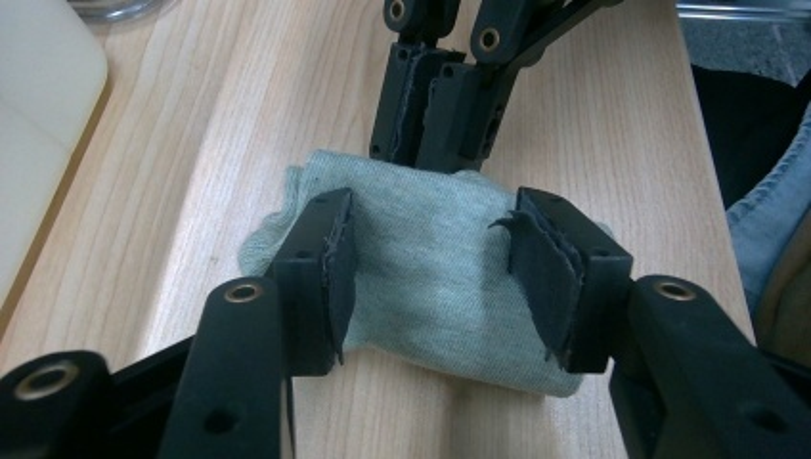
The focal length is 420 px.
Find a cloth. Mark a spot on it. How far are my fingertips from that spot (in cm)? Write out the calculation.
Where the fingertips would meet: at (441, 257), depth ≈ 11.4 cm
Cloth: at (440, 314), depth ≈ 10.0 cm
Forward = object depth − fingertip depth = 10.0 − 11.4 = -1.4 cm
Right of the fingertips ≈ -0.1 cm
Down from the fingertips ≈ 1.3 cm
Straight-line distance = √(forward² + right² + down²) = √((-1.4)² + (-0.1)² + 1.3²) = 1.9 cm
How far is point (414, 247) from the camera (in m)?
0.10
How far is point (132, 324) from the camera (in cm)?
12.5
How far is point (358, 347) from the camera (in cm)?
11.3
